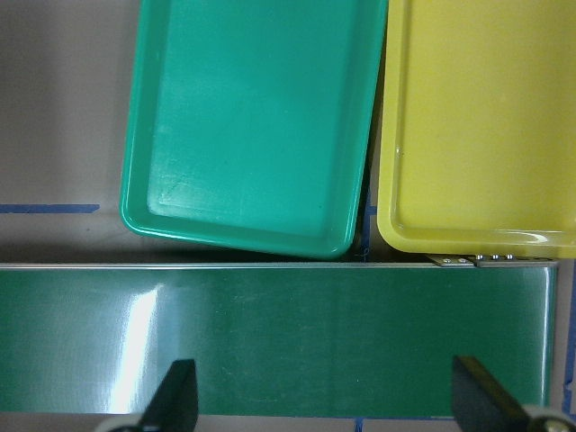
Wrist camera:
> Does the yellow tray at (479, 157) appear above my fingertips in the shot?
Yes
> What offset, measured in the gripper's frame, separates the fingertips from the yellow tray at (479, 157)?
Right 0.192 m; up 0.089 m; forward 0.305 m
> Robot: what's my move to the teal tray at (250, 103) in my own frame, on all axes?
Left 0.056 m; up 0.146 m; forward 0.315 m
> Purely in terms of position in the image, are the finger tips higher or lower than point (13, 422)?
Higher
